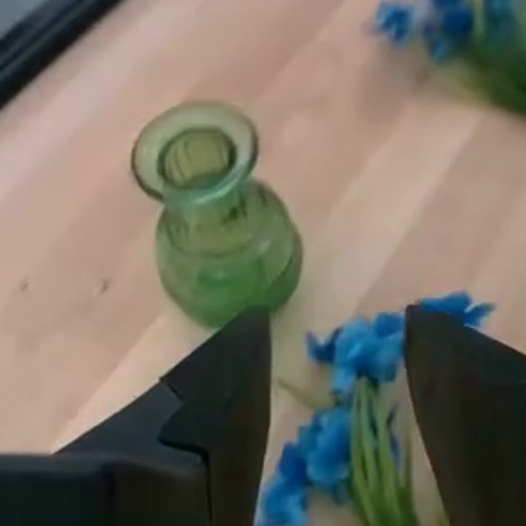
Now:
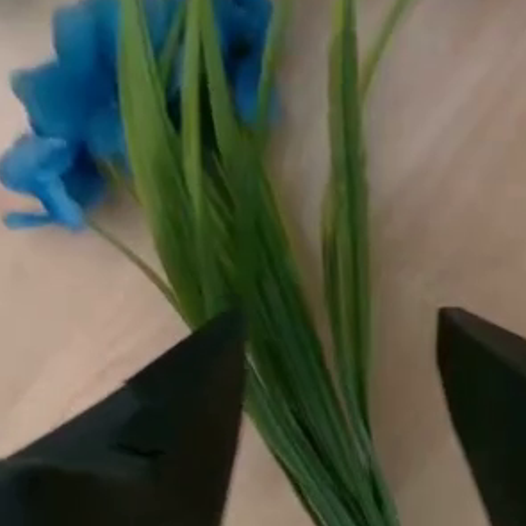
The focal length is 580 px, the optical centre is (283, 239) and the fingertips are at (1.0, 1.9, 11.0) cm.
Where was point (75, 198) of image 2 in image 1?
[306, 511]
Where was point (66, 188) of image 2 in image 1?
[299, 502]
